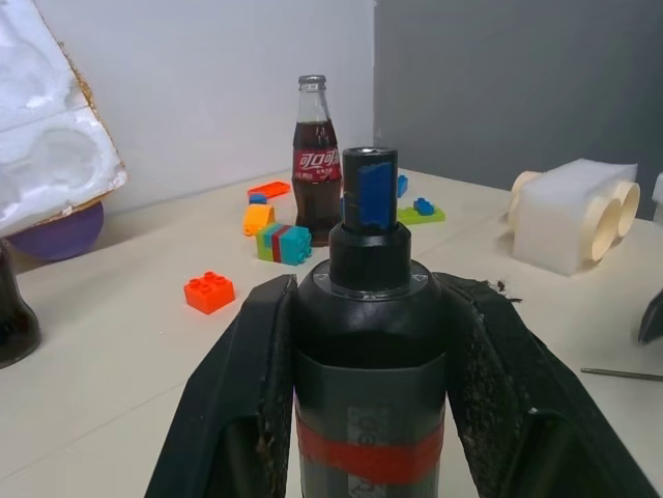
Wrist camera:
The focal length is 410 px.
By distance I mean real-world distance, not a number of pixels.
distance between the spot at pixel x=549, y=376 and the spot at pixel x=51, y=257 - 510 mm
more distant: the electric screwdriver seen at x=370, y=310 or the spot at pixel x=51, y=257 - the spot at pixel x=51, y=257
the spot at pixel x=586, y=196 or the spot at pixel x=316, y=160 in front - the spot at pixel x=586, y=196
